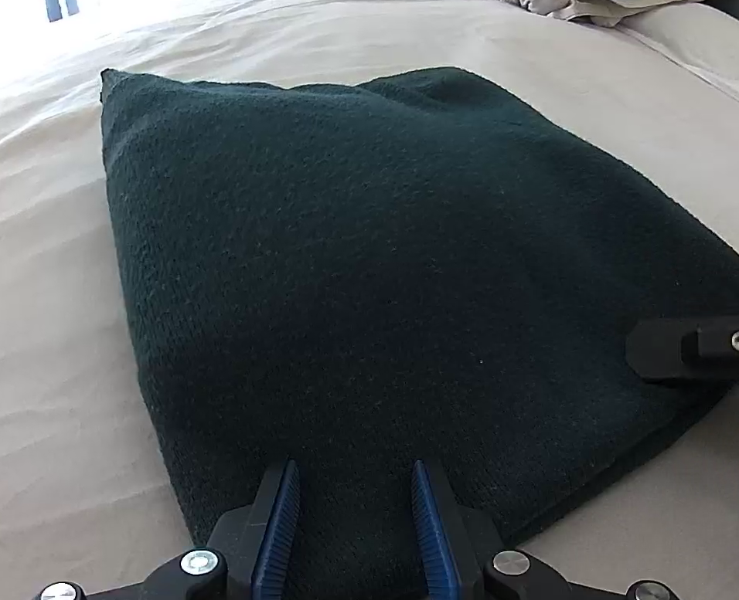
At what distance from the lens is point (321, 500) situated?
11.7 centimetres

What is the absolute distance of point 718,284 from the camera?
0.174m

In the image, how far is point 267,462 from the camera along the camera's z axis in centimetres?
12.1

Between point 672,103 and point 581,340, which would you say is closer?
point 581,340

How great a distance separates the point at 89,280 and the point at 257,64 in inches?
12.56

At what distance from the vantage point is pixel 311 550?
10.8cm

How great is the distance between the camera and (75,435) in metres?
0.139

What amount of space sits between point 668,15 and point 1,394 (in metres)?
1.282

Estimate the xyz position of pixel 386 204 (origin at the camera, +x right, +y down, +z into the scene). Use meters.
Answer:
(0.006, -0.035, 0.173)

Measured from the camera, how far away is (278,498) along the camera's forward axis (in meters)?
0.096

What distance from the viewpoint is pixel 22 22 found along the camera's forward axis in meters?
1.841

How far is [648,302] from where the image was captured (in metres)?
0.170

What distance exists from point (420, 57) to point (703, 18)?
897mm

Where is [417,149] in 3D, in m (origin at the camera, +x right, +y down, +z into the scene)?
(0.021, -0.066, 0.200)

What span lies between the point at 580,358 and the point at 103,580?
0.169 meters

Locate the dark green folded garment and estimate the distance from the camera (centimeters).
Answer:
[369, 287], 15.2 centimeters

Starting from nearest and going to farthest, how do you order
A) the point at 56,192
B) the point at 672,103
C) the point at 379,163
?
the point at 379,163, the point at 56,192, the point at 672,103

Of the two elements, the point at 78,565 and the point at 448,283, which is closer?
the point at 78,565
